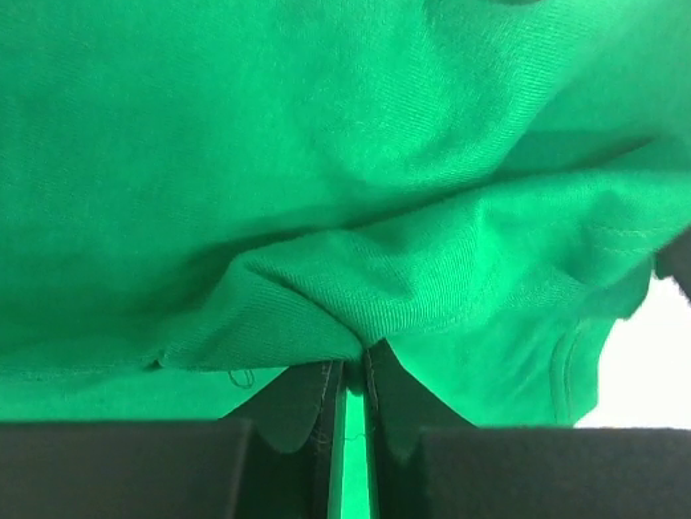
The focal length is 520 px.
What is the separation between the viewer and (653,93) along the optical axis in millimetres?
150

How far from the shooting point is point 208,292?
12.5cm

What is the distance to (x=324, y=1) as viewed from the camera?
0.10 m

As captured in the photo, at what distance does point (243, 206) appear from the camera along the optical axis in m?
0.12

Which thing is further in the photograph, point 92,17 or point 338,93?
point 338,93

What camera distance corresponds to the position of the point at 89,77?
0.303ft

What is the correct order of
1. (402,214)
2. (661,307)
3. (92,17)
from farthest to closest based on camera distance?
(661,307) > (402,214) > (92,17)

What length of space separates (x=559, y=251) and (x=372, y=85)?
3.03 inches

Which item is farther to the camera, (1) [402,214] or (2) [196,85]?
(1) [402,214]

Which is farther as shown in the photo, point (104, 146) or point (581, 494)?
point (104, 146)

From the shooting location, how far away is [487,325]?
0.19 meters

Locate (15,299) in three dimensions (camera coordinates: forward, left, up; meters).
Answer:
(0.110, 0.070, -0.008)

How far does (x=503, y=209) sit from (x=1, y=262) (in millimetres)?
114

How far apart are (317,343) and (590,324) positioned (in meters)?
0.16

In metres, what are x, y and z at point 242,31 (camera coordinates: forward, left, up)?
(0.098, 0.019, 0.042)

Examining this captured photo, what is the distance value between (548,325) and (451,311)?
0.10 metres

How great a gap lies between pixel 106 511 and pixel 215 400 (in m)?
0.12

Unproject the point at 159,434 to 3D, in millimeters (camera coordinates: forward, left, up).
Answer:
(34, 12, -11)

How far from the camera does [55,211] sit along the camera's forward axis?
0.334ft

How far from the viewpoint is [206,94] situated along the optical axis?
10.2 centimetres

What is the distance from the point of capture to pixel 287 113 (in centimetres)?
11.0

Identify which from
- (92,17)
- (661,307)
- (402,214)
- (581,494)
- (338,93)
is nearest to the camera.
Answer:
(581,494)

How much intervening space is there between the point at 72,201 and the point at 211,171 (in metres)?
0.03
